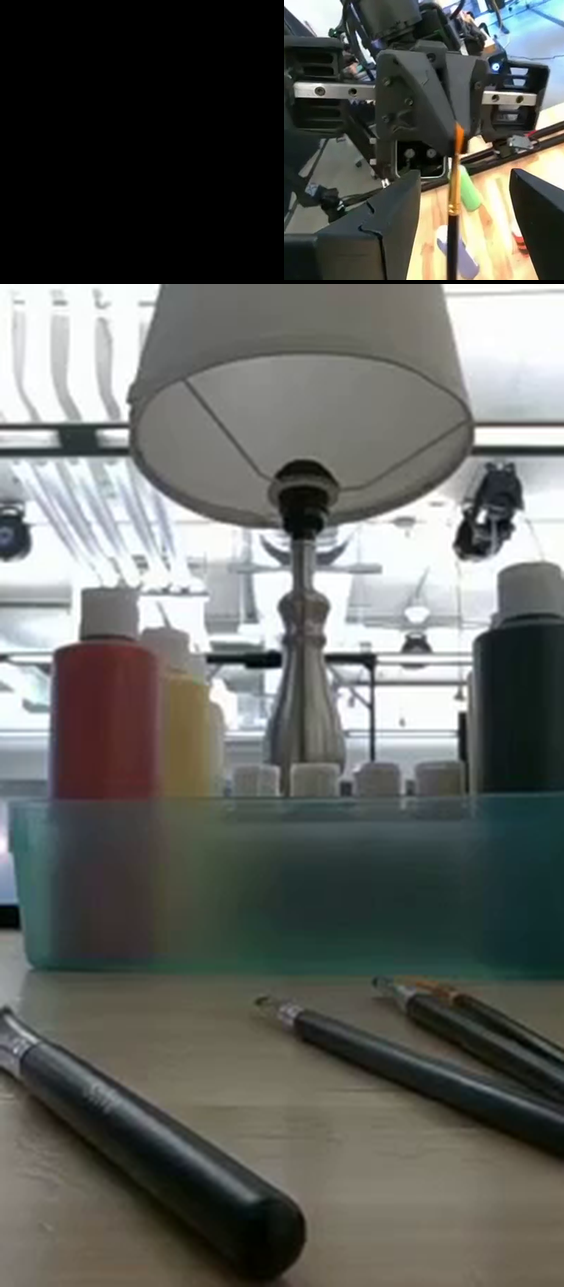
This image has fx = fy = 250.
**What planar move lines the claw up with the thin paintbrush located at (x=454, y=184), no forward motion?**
left 0.7 cm, down 0.4 cm

